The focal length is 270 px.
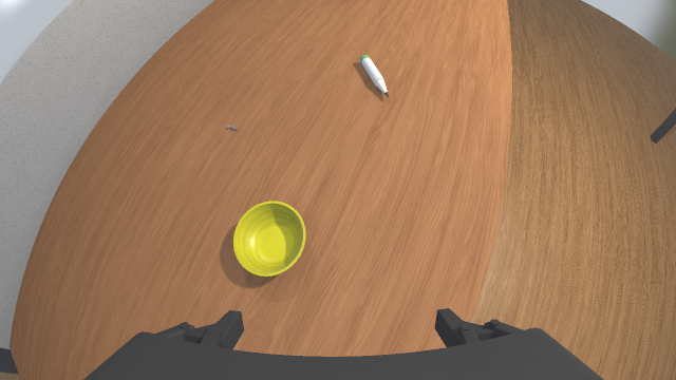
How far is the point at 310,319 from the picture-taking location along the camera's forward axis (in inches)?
11.27

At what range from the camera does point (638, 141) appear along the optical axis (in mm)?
1145

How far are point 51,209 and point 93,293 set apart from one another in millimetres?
386

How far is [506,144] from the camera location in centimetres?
34.8

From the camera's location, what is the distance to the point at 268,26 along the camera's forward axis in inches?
22.67

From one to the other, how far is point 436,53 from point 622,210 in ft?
5.475

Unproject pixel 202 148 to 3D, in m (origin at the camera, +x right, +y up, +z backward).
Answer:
(-0.232, 0.071, -0.424)

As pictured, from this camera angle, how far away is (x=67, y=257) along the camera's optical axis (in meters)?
0.374

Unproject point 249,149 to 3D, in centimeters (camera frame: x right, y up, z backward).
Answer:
(-13.7, 6.3, -40.5)

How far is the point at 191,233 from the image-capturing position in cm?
35.5

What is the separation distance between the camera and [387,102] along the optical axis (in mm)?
408

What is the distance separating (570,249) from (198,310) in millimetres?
1528

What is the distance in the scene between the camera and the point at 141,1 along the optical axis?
51.9 centimetres

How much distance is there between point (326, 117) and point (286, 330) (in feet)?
1.002

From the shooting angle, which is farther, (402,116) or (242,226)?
(402,116)

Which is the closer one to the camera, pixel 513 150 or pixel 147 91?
pixel 147 91

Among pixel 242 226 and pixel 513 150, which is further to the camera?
pixel 513 150

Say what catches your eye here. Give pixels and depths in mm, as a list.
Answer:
- bowl (269,239): 332 mm
- marker (374,73): 417 mm
